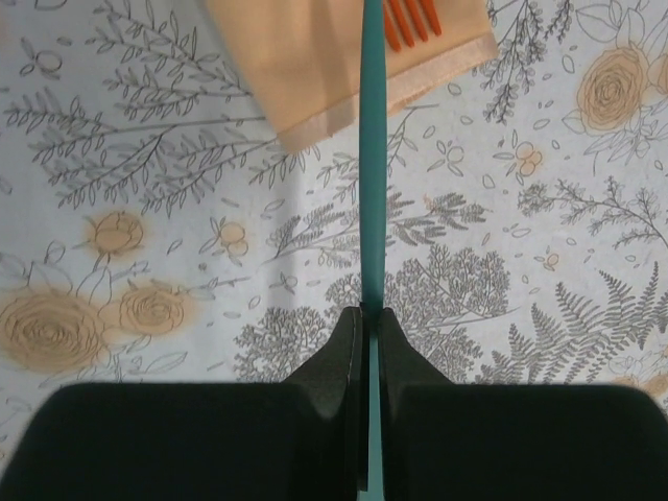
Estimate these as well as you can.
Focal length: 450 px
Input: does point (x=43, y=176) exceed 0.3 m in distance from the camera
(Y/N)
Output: N
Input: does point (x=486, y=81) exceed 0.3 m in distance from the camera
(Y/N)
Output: N
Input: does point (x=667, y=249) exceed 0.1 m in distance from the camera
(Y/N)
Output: Y
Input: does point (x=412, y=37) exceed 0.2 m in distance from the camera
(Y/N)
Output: N
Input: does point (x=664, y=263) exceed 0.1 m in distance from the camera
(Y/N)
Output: Y
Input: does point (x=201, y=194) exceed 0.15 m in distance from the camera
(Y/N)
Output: Y
